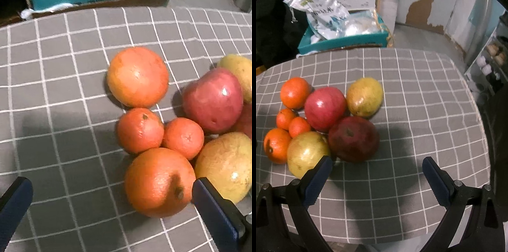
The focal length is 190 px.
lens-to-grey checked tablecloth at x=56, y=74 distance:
21 centimetres
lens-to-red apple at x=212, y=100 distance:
18 centimetres
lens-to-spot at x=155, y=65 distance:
18 centimetres
